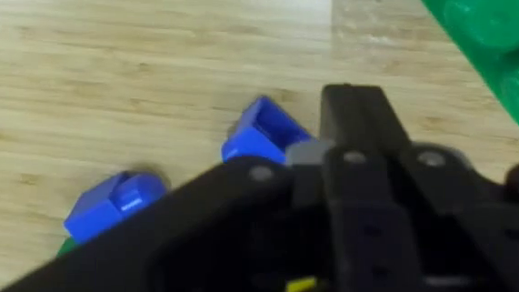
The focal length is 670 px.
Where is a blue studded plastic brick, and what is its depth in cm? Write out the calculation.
Pixel: (126, 191)
Edge pixels: (65, 228), (156, 175)
Size in pixels = √((156 − 65)² + (228 − 175)²) = 105 px
Real size ≈ 6.3 cm
Distance = focal length × real size ÷ size in pixels = 670 × 6.3 ÷ 105 = 40.2 cm
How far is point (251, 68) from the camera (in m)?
0.380
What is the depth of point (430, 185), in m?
0.120
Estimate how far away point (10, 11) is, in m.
0.388
